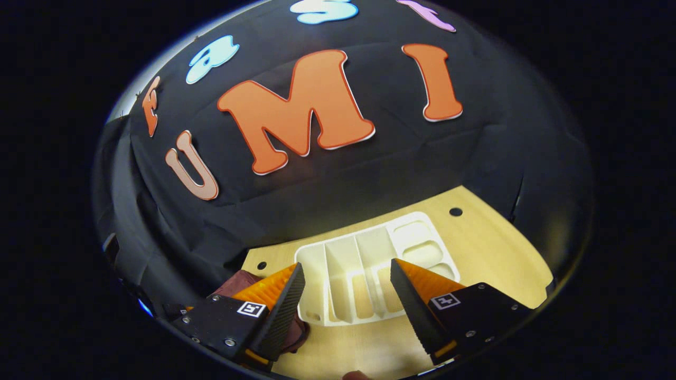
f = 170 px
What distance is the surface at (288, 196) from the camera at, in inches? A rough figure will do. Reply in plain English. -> That's 22 inches.
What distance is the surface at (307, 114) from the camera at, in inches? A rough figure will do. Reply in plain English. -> That's 15 inches.
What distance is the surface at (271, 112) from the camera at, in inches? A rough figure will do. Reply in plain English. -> That's 14 inches.
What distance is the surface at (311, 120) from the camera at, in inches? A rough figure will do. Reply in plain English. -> That's 15 inches.
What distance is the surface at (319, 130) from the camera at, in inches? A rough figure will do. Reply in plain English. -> That's 16 inches.
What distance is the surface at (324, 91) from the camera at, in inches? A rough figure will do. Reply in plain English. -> That's 13 inches.
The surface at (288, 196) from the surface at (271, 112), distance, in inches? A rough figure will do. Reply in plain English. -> About 12 inches apart.
